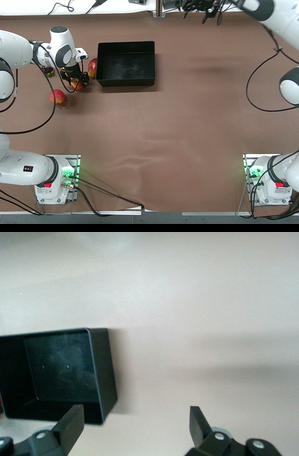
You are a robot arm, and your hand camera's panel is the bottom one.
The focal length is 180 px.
Estimate the camera's range to the point at (x=157, y=440).
A: 116 millimetres B: 246 millimetres C: 520 millimetres D: 1097 millimetres
C: 520 millimetres
Is the camera closer to the point at (x=19, y=352) than to the point at (x=276, y=276)?
A: No B: Yes
A: No
Estimate how far the box located at (x=100, y=372) lies from the point at (x=276, y=276) in the physical scene.
A: 284 millimetres B: 439 millimetres
B: 439 millimetres
How far does the point at (x=164, y=356) lie from the point of view of this shot?
A: 215 millimetres B: 470 millimetres
B: 470 millimetres
Guess how far the box located at (x=100, y=372) is from the lens.
A: 886 millimetres B: 425 millimetres
B: 425 millimetres
